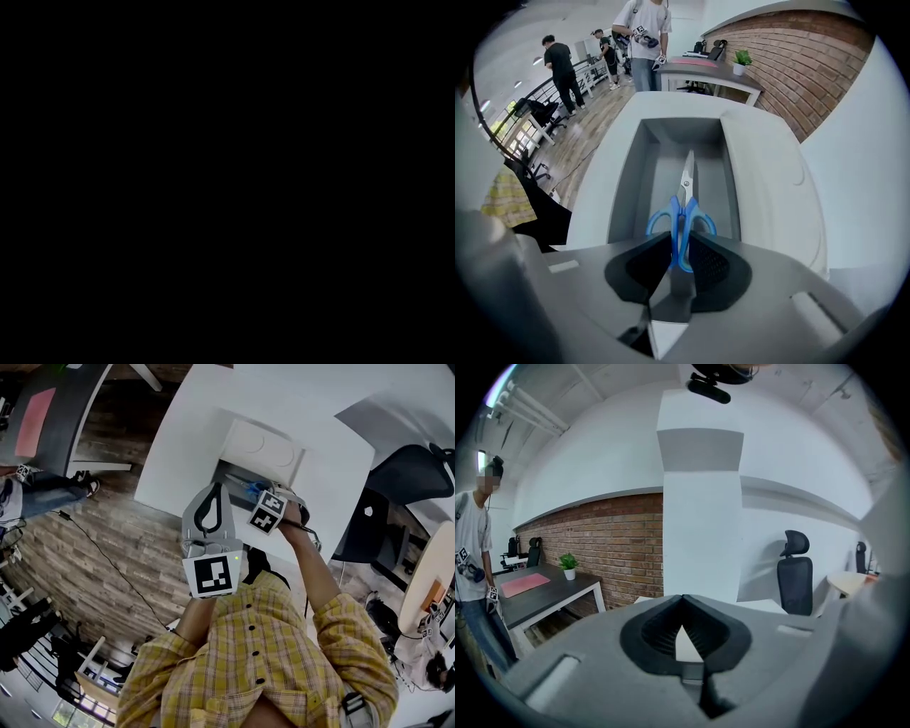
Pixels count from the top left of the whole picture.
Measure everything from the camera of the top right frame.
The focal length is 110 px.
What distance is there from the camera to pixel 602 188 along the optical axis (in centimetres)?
16.1

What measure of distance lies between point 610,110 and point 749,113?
215.5cm

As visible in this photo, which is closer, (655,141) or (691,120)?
(691,120)

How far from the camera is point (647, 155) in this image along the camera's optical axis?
0.631ft

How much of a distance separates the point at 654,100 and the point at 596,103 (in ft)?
8.42

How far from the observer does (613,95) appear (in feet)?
5.79

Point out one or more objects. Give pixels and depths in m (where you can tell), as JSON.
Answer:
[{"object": "open white box", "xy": [632, 177], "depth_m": 0.147}, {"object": "scissors", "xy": [684, 213]}]

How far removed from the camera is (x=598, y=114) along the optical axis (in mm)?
1429

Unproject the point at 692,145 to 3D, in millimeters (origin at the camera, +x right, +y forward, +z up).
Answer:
(20, 198, 64)

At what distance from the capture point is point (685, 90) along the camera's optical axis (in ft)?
5.70

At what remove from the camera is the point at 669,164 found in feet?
0.61

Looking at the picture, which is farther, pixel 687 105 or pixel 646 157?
pixel 687 105

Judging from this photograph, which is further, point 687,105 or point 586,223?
point 687,105

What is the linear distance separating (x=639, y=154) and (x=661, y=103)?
206mm

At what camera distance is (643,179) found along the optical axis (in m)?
0.17

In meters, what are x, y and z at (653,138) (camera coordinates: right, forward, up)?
(-0.055, 0.191, 0.078)

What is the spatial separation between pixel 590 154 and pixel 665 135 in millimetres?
1420

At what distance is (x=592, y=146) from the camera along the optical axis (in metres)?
1.12
